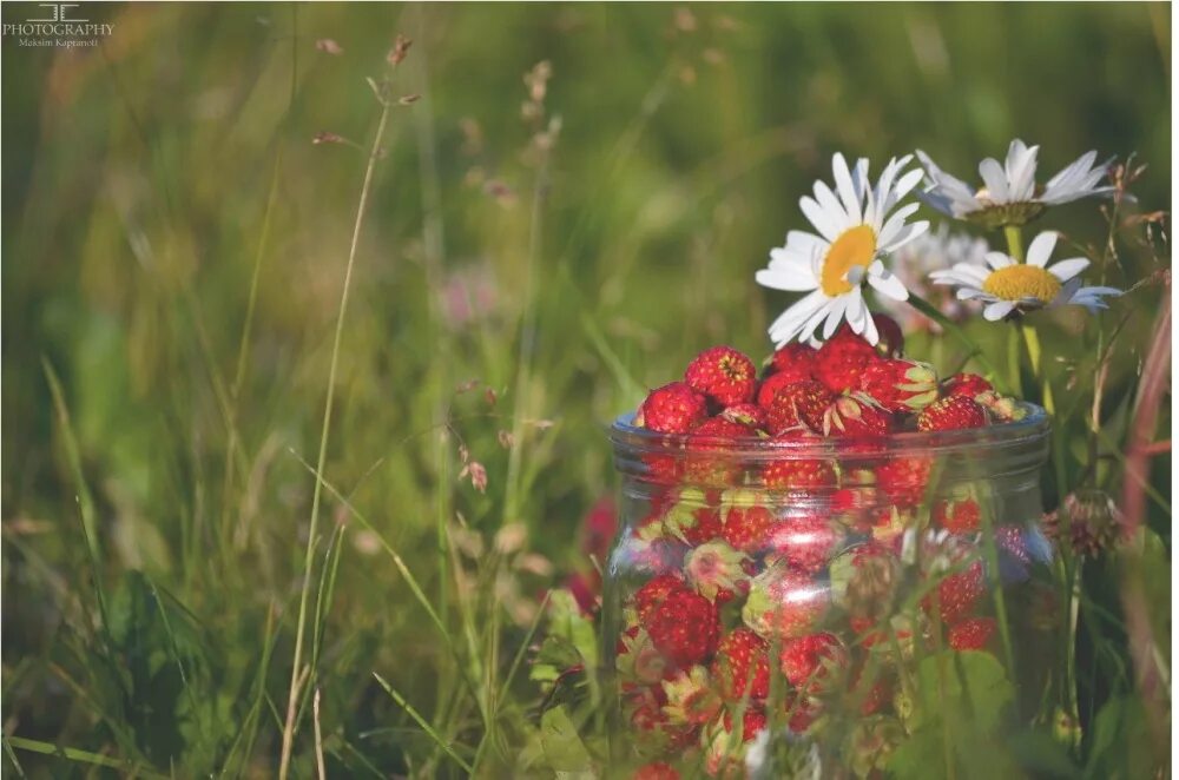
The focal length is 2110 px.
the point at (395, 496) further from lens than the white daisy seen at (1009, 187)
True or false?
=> true
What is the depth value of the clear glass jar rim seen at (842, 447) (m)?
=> 0.418m
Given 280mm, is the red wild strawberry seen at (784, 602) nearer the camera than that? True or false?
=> false
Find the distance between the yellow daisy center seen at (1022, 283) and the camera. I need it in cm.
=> 46.1cm
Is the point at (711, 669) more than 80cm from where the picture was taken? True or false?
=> false
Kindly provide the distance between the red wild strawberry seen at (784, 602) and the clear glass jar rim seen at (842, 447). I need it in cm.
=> 3.4cm
